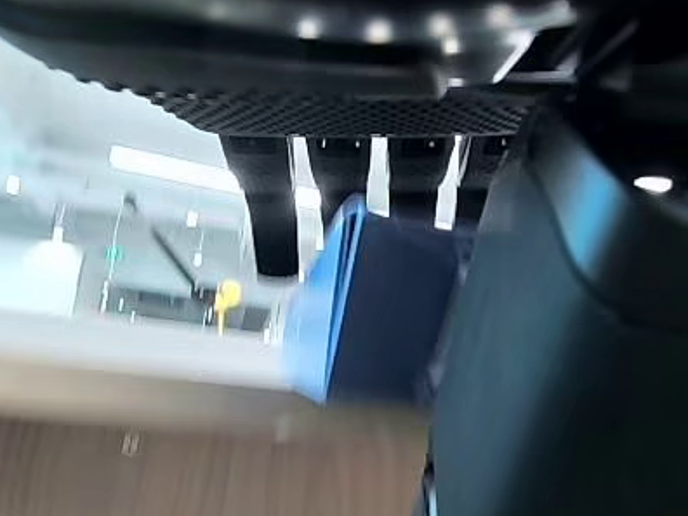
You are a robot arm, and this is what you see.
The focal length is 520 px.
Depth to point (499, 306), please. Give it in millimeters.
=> 55 millimeters.
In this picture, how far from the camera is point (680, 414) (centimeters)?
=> 4.6 centimeters.
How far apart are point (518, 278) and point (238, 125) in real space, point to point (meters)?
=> 0.059 meters.
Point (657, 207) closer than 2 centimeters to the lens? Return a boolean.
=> False
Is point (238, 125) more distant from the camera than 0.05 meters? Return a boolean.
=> True
